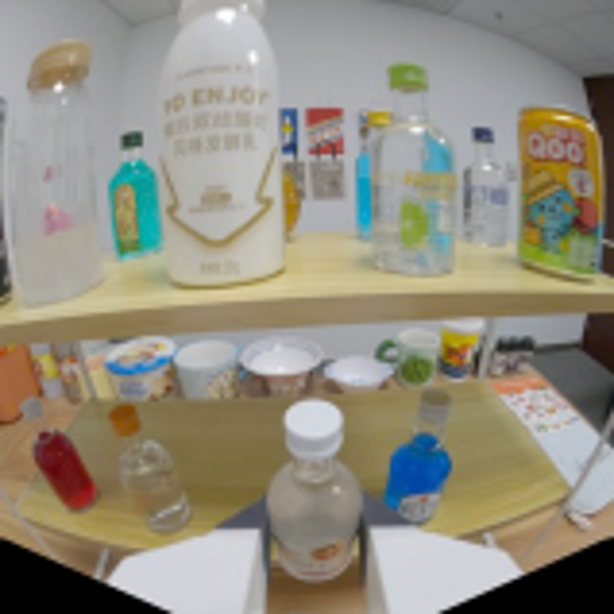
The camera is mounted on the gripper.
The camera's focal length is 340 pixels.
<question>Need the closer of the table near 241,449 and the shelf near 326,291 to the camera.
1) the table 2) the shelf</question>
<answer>2</answer>
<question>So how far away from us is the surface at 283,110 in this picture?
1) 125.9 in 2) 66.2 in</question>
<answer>2</answer>
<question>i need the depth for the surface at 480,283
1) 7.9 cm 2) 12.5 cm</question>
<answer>2</answer>
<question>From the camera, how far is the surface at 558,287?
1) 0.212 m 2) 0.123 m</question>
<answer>2</answer>
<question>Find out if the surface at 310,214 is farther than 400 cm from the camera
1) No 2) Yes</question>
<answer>1</answer>
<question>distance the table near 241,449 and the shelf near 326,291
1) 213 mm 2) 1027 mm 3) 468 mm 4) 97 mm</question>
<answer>1</answer>
